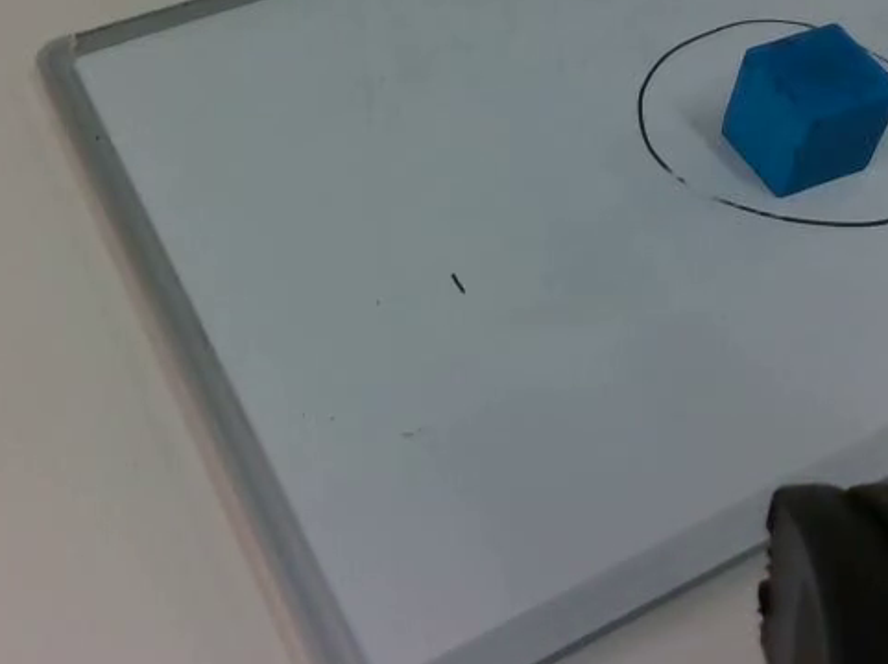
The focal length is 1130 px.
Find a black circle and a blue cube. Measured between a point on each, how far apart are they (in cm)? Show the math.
Black circle: at (730, 203), depth ≈ 51.5 cm
Blue cube: at (811, 106), depth ≈ 48.2 cm
Offset across the image ≈ 4.7 cm
Depth offset = 51.5 - 48.2 = 3.3 cm
Distance = sqrt(offset across the image^2 + depth offset^2) = sqrt(4.7^2 + 3.3^2) = 5.7 cm
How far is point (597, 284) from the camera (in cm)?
48.5
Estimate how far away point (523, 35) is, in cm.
59.7
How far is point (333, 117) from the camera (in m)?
0.558
